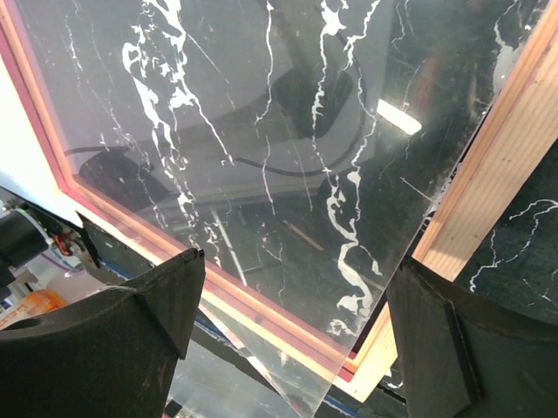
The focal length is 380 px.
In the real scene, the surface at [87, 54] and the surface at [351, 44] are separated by 19 cm, point to point.
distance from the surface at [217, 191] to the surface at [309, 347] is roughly 14 cm
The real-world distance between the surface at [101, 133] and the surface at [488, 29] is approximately 27 cm.
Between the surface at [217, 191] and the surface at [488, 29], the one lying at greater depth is the surface at [217, 191].
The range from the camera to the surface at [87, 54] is 25 cm.
